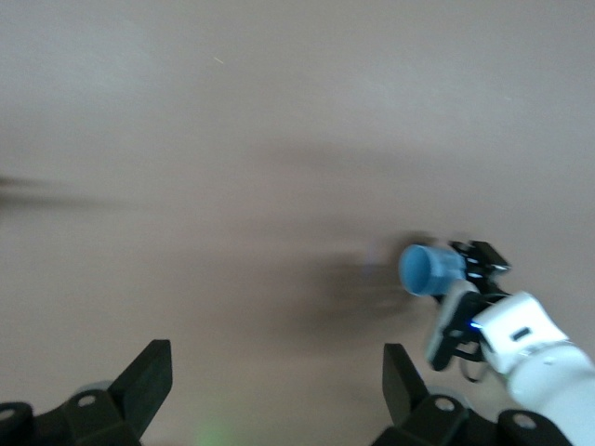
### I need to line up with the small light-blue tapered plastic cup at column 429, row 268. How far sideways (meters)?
right 0.194

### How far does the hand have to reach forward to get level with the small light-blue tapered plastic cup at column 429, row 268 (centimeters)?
35.1

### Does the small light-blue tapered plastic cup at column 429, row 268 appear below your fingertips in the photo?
no

